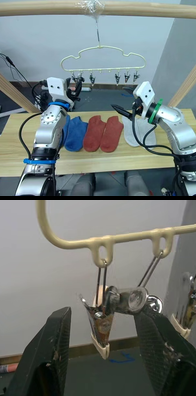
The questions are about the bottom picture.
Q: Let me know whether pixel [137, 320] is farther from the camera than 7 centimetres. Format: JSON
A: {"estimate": true}
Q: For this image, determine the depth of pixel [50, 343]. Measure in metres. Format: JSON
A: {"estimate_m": 0.064}
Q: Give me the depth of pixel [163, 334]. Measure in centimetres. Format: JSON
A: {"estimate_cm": 6.9}
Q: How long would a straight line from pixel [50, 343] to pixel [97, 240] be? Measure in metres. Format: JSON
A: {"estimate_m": 0.078}
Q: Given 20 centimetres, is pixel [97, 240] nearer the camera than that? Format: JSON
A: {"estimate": true}
